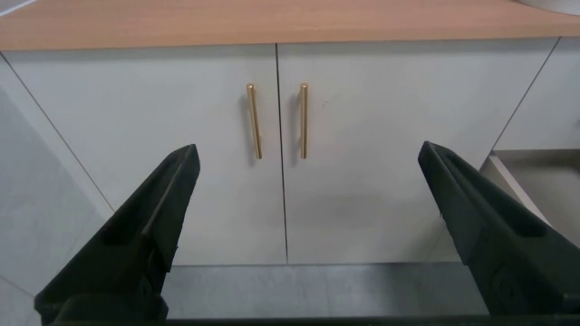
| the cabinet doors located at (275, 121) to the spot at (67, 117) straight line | 36 cm |
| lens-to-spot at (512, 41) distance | 42 cm |
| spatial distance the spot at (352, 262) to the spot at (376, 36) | 70 cm |
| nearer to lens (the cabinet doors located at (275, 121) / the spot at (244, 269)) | the cabinet doors located at (275, 121) |
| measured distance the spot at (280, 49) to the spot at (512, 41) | 33 cm |
